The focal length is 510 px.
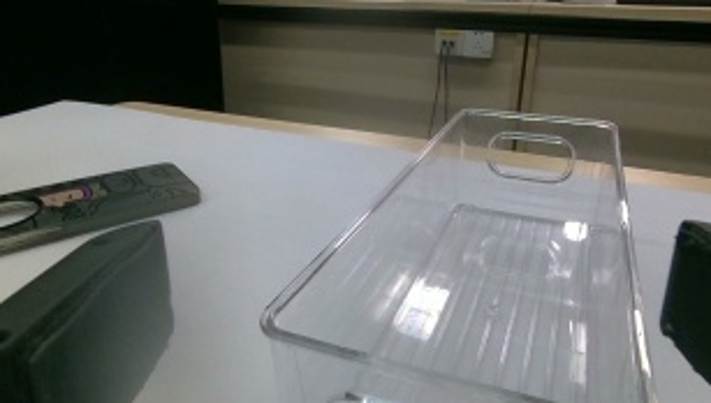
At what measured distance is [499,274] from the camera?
0.951 ft

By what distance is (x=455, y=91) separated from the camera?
1553 mm

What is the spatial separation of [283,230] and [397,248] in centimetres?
12.2

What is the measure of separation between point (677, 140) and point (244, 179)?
137.8 centimetres

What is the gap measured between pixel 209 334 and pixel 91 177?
22.4 cm

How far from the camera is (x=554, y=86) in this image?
1.444m

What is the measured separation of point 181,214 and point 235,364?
17.1cm

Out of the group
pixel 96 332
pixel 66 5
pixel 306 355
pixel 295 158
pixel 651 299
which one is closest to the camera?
pixel 96 332

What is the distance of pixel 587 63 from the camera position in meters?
1.383

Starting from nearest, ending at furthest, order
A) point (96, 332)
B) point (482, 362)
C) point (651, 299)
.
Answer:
point (96, 332) → point (482, 362) → point (651, 299)

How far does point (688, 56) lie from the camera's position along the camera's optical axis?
127.9 centimetres

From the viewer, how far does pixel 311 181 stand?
16.52 inches

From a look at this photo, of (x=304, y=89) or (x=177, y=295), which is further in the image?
(x=304, y=89)

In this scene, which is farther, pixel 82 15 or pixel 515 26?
pixel 82 15

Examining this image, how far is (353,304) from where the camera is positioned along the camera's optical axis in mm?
199

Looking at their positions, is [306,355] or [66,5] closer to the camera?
[306,355]

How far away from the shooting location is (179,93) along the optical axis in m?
1.551

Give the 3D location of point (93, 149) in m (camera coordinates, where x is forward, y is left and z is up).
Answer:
(0.506, 0.260, 0.052)

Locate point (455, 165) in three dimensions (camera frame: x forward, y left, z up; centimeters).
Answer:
(34.0, -6.8, 2.4)

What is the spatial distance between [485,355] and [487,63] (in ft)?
4.531

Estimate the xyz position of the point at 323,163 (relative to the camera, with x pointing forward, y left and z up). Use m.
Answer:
(0.460, 0.029, 0.035)

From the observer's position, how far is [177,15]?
56.74 inches

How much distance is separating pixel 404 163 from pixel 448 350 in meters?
0.246
